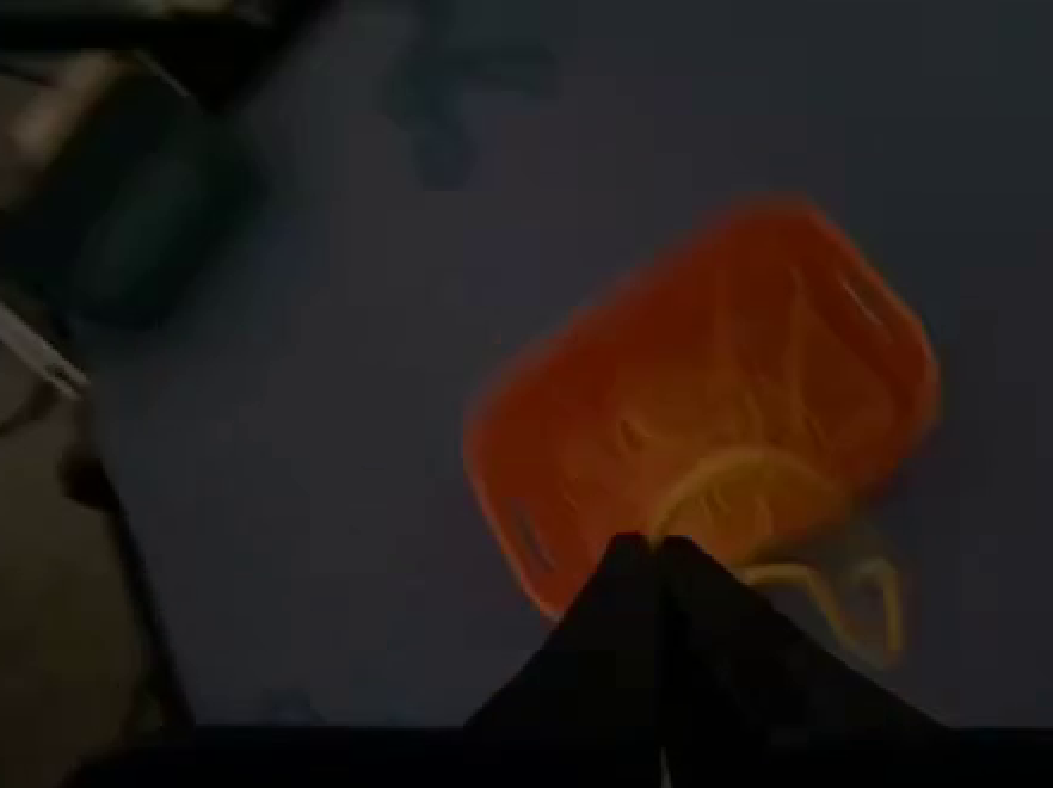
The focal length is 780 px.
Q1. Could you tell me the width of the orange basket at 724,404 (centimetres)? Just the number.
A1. 10.9

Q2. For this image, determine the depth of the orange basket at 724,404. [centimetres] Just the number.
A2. 30.3

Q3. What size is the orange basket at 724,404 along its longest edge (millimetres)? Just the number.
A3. 157

